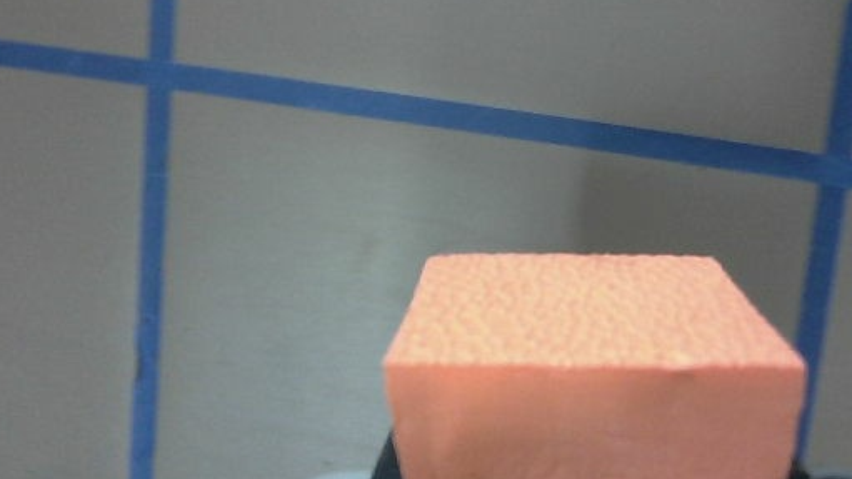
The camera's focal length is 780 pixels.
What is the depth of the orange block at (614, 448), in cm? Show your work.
True size ~ 5.5 cm
Endpoints: (397, 448), (792, 448)
Size in pixels = 792 - 397 = 395 px
Distance from the camera = focal length * true size / size in pixels = 780 * 5.5 / 395 = 10.9 cm
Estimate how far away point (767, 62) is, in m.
0.265
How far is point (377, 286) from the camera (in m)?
0.289
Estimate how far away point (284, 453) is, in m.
0.302
